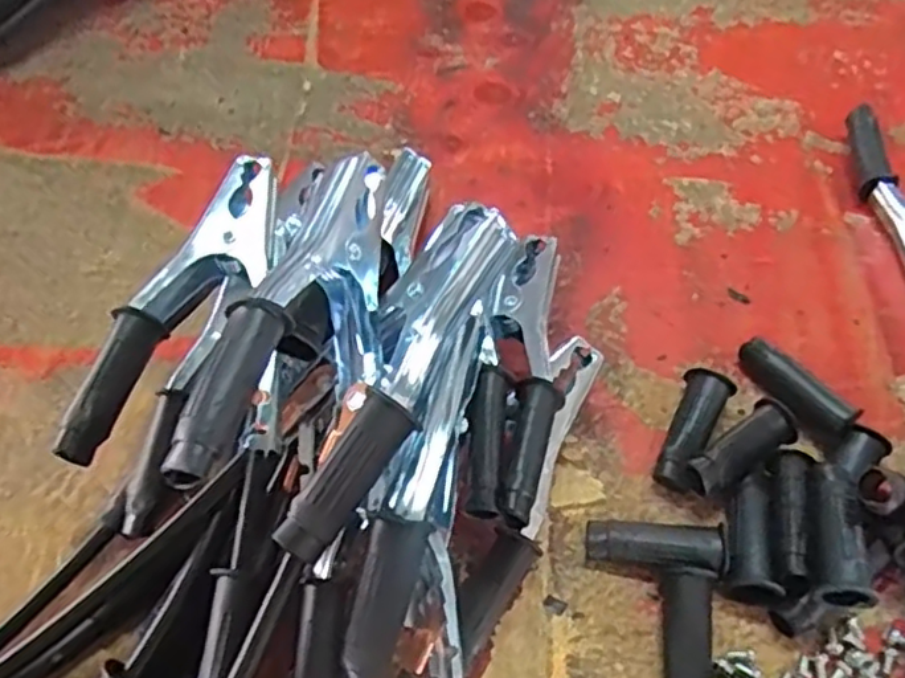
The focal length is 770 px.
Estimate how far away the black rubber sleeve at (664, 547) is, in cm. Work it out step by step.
Endpoints: (585, 541), (725, 551)
True size ≈ 6.3 cm
Apparent size = √((725 − 585)² + (551 − 541)²) = 140 px
Depth = focal length × true size / apparent size = 770 × 6.3 / 140 = 34.6 cm
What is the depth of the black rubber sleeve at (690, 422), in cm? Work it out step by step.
Endpoints: (715, 371), (667, 487)
True size ≈ 6.2 cm
Apparent size = √((715 − 667)² + (487 − 371)²) = 126 px
Depth = focal length × true size / apparent size = 770 × 6.2 / 126 = 37.9 cm
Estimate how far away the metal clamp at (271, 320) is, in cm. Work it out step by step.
Endpoints: (384, 171), (164, 482)
True size ≈ 13.9 cm
Apparent size = √((384 − 164)² + (482 − 171)²) = 381 px
Depth = focal length × true size / apparent size = 770 × 13.9 / 381 = 28.1 cm
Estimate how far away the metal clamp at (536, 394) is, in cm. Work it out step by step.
Endpoints: (550, 237), (494, 518)
True size ≈ 12.9 cm
Apparent size = √((550 − 494)² + (518 − 237)²) = 287 px
Depth = focal length × true size / apparent size = 770 × 12.9 / 287 = 34.6 cm
